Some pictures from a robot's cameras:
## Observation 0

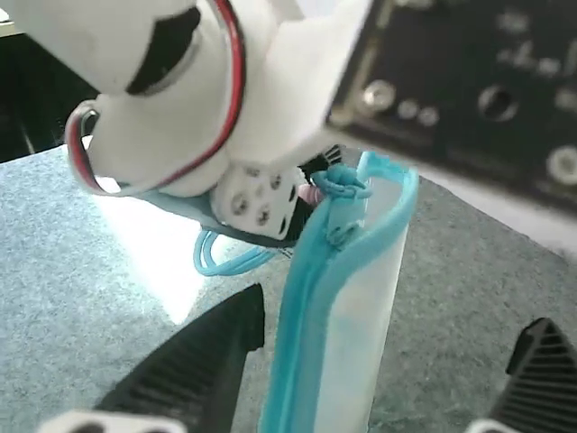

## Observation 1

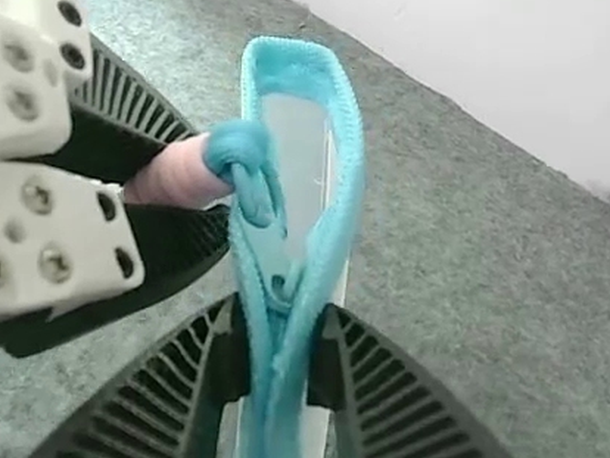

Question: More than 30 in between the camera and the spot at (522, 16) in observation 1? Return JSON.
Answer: {"answer": false}

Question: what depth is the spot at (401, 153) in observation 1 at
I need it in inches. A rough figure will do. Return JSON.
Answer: {"answer_in": 18}

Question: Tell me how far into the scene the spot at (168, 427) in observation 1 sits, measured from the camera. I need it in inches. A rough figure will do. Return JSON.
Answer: {"answer_in": 4}

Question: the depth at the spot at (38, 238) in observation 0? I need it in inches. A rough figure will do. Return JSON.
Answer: {"answer_in": 16}

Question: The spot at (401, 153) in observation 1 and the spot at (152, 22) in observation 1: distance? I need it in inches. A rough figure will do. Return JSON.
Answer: {"answer_in": 9}

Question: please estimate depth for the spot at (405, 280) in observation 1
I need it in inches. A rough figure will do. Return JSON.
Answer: {"answer_in": 15}

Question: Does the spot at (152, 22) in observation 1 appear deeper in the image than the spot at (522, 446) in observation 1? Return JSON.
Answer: {"answer": true}

